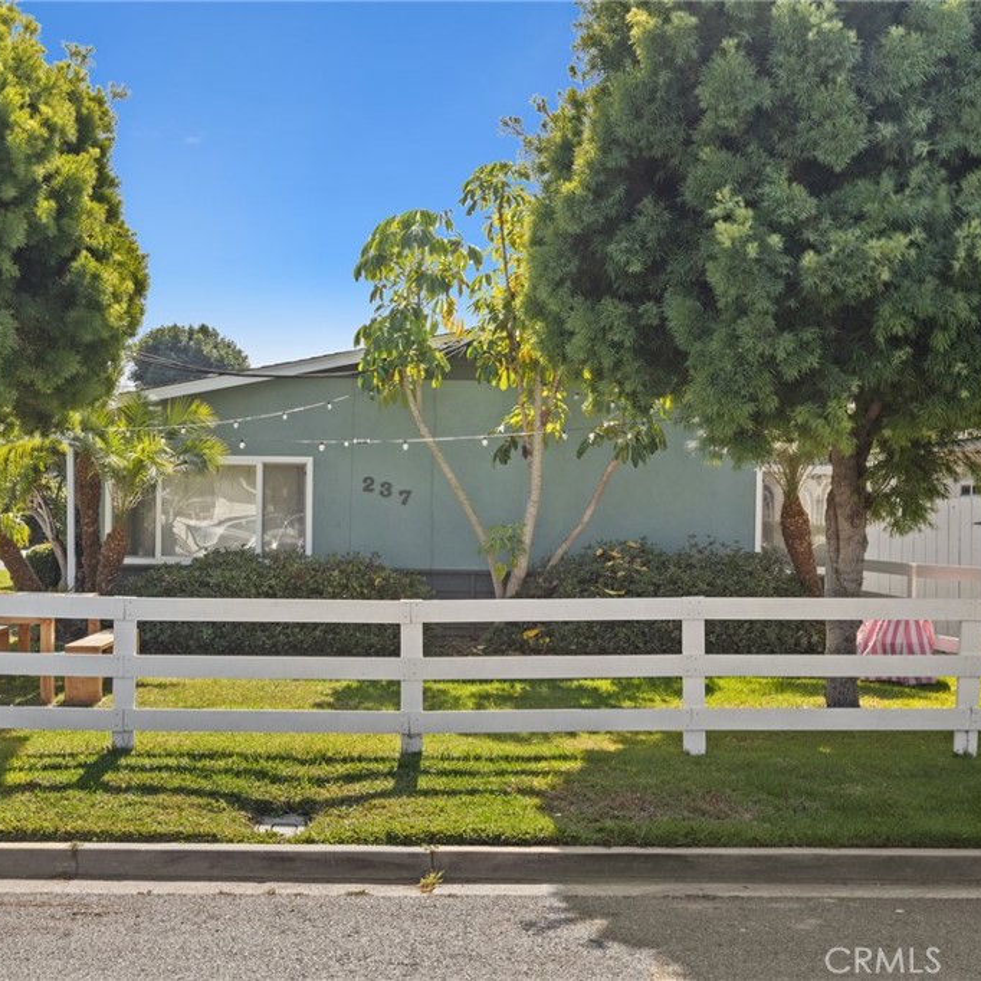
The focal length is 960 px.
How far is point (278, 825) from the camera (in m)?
5.311
